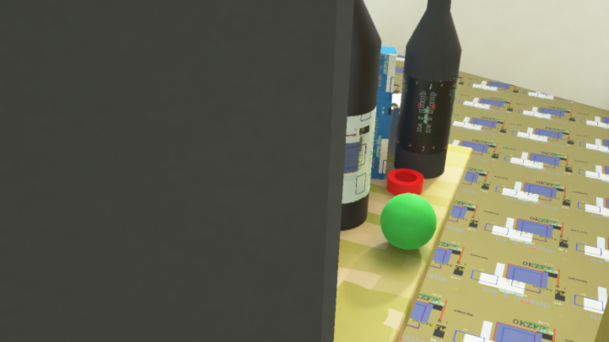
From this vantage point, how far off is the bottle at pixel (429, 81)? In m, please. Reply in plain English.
Approximately 0.835m.
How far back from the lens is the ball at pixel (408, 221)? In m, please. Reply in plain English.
Depth: 0.703m.
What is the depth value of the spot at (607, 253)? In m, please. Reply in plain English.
2.398m from the camera.
